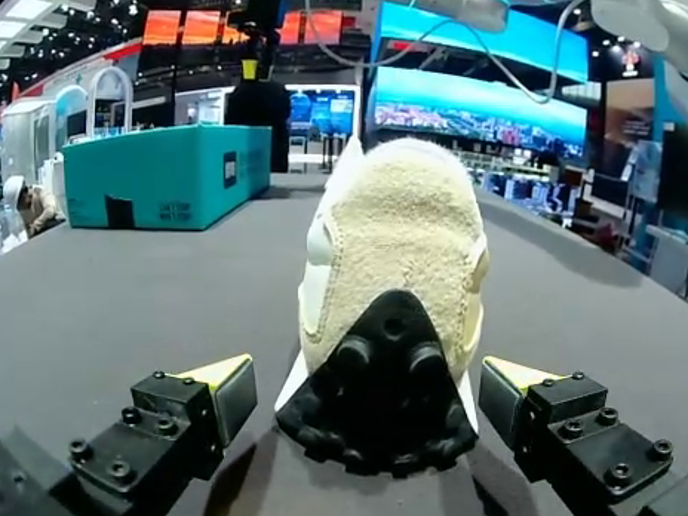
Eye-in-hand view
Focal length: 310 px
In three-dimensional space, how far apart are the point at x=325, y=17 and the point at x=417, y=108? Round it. around 3.5 m
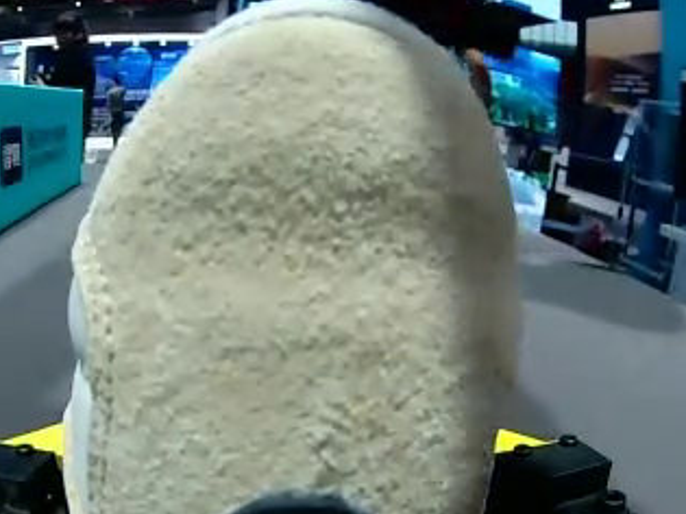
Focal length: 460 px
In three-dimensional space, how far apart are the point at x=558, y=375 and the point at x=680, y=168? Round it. around 1.3 m
